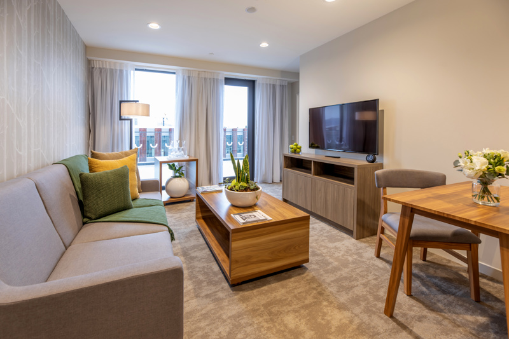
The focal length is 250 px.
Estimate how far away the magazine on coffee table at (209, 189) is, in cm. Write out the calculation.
Opposite edges: (196, 189), (223, 187)
Actual span ≈ 29.7 cm
Span in pixels = sqrt((223 - 196)^2 + (189 - 187)^2) = 27 px
Distance from the camera = focal length * actual span / span in pixels = 250 * 29.7 / 27 = 275.0 cm
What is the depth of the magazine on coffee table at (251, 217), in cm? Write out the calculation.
Opposite edges: (231, 214), (272, 219)
Actual span ≈ 31.1 cm
Span in pixels = sqrt((272 - 231)^2 + (219 - 214)^2) = 41 px
Distance from the camera = focal length * actual span / span in pixels = 250 * 31.1 / 41 = 189.6 cm
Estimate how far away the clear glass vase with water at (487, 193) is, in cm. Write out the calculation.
Opposite edges: (471, 193), (499, 193)
Actual span ≈ 15.0 cm
Span in pixels = 499 - 471 = 28 px
Distance from the camera = focal length * actual span / span in pixels = 250 * 15.0 / 28 = 133.9 cm
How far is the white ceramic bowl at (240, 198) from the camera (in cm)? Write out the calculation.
Opposite edges: (225, 195), (261, 194)
Actual span ≈ 30.9 cm
Span in pixels = sqrt((261 - 225)^2 + (195 - 194)^2) = 36 px
Distance from the camera = focal length * actual span / span in pixels = 250 * 30.9 / 36 = 214.6 cm
